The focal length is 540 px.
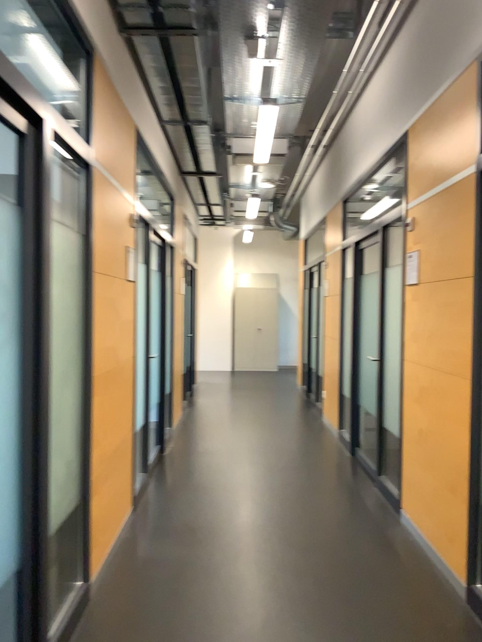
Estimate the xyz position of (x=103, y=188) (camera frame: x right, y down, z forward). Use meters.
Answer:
(-0.74, -0.69, 2.85)

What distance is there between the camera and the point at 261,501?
3.91m

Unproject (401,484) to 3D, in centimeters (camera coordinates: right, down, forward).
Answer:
(97, 101, 328)

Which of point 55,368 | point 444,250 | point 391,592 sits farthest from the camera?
point 444,250

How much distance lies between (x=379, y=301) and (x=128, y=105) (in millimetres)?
2385

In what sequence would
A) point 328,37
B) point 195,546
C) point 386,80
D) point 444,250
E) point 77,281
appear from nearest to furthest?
point 77,281 < point 444,250 < point 195,546 < point 328,37 < point 386,80

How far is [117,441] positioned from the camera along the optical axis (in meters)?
3.18

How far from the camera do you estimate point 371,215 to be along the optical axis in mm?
4270

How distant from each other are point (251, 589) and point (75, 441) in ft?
3.78

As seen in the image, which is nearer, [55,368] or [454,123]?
[55,368]

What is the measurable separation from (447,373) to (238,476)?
7.22 ft

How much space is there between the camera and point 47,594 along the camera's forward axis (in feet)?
7.02

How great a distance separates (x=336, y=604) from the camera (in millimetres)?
2564

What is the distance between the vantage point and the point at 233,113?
4957 mm

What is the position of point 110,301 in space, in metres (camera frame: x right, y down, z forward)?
(-0.75, -0.10, 3.07)

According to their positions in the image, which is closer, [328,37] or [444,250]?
[444,250]

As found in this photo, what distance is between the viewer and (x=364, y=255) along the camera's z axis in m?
4.73

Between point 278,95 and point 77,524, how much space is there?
3.64 metres

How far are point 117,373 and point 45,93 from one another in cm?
158

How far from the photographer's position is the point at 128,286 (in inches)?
133

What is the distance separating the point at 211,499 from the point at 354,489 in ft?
3.71

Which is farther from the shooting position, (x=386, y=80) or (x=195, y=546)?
(x=386, y=80)

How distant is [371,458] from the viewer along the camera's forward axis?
4512 millimetres
